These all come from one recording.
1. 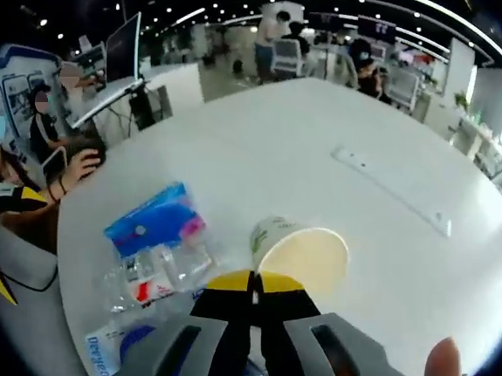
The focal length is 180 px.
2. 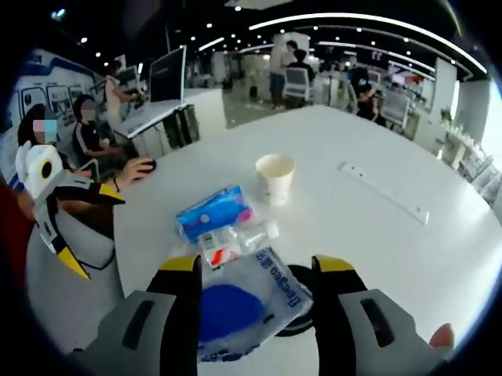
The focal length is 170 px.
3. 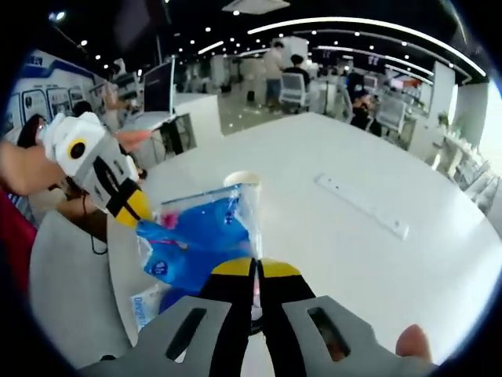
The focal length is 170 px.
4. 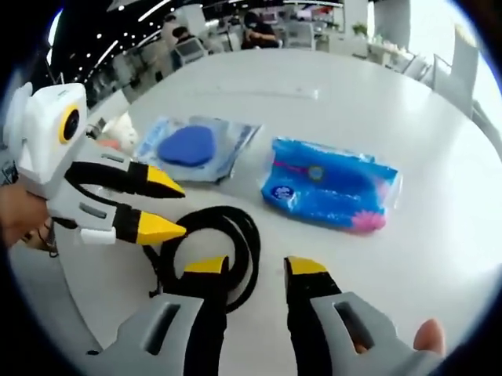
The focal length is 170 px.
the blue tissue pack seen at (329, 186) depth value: 6.0 in
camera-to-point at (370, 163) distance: 5.0 in
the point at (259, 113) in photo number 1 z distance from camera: 19.0 in
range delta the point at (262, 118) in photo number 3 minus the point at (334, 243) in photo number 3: 116.1 in
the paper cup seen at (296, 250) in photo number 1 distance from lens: 4.5 in
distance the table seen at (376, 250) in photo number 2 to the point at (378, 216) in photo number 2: 3.4 in
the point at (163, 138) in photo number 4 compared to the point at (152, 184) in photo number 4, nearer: the point at (152, 184) in photo number 4
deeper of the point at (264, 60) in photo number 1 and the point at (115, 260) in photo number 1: the point at (264, 60) in photo number 1
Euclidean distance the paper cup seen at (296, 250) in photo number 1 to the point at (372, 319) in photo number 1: 6.1 in
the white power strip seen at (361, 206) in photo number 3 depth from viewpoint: 13.9 in
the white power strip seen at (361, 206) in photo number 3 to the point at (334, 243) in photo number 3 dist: 5.6 in
